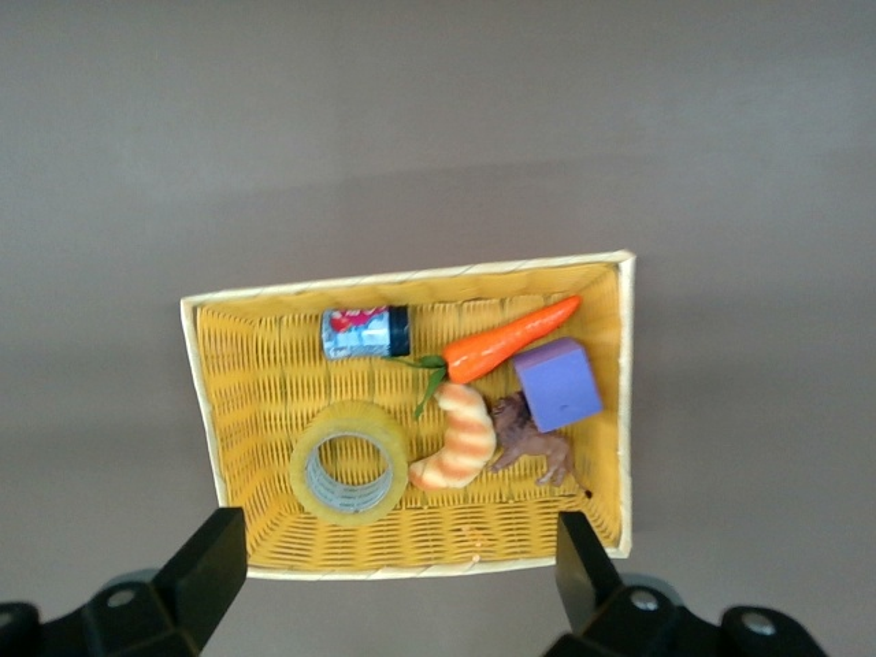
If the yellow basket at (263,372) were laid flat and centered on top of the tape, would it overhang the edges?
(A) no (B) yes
B
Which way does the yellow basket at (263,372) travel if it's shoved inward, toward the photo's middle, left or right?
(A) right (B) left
A
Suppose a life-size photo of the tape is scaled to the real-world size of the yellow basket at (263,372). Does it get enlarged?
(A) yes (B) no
A
